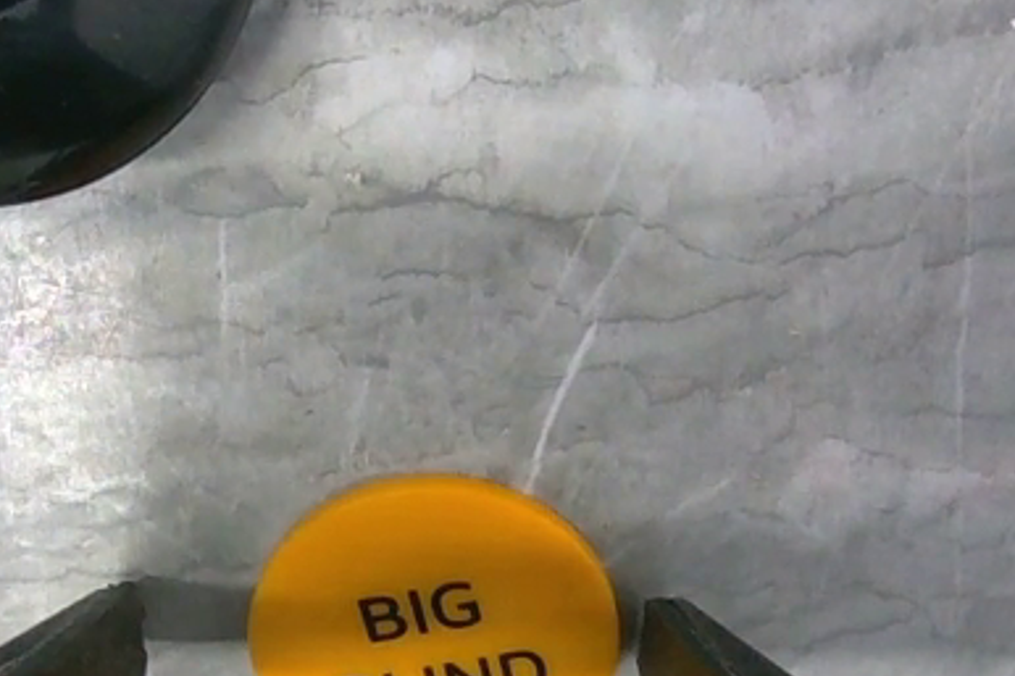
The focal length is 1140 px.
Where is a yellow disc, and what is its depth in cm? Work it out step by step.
Position in the image: (437, 608)
Edges: (251, 631), (619, 631)
Size in pixels = 619 - 251 = 368 px
Actual size ≈ 4.8 cm
Depth = focal length * actual size / size in pixels = 1140 * 4.8 / 368 = 14.9 cm
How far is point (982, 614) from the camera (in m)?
0.150
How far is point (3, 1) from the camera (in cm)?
9.6
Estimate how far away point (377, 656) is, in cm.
15.1
